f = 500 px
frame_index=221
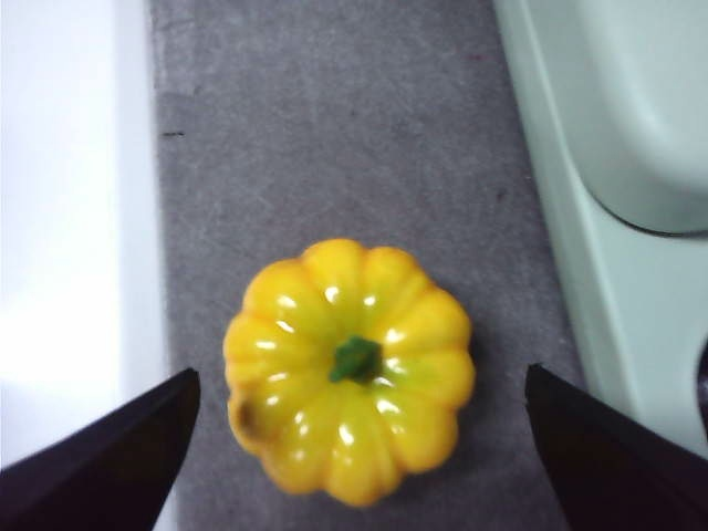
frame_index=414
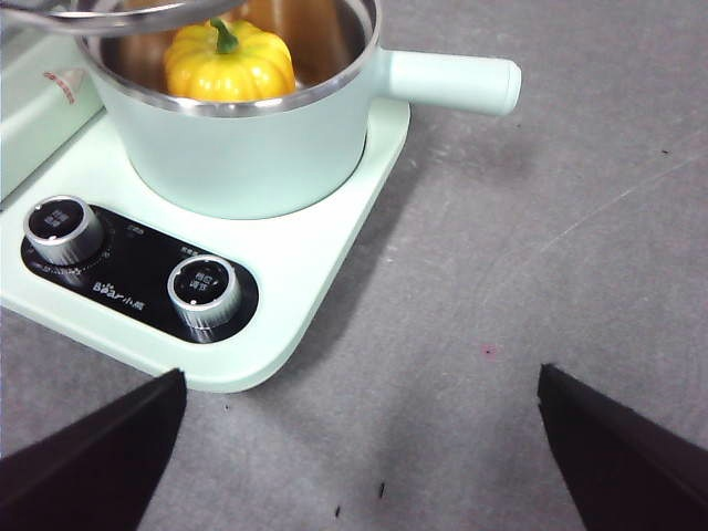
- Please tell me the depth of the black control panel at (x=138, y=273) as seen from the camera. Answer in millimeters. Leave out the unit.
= 270
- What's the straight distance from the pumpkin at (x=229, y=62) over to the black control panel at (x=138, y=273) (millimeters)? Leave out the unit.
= 131
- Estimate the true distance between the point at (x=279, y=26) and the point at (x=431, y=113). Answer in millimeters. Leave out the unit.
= 172
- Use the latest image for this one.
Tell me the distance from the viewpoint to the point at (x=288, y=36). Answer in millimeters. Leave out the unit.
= 316
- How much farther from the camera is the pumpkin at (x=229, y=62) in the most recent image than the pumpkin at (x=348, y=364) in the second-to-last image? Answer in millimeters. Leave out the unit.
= 155
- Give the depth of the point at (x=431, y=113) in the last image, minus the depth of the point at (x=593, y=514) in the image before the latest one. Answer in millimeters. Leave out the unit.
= 349
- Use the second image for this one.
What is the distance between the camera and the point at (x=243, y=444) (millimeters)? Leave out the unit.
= 282
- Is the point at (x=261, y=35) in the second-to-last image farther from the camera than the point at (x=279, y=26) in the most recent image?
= no
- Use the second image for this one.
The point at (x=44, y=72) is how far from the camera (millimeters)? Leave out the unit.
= 294
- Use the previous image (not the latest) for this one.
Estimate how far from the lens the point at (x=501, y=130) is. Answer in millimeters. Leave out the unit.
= 222
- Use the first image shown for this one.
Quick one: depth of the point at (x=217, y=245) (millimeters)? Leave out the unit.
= 205
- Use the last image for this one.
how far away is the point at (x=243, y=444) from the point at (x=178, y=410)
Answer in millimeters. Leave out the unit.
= 178
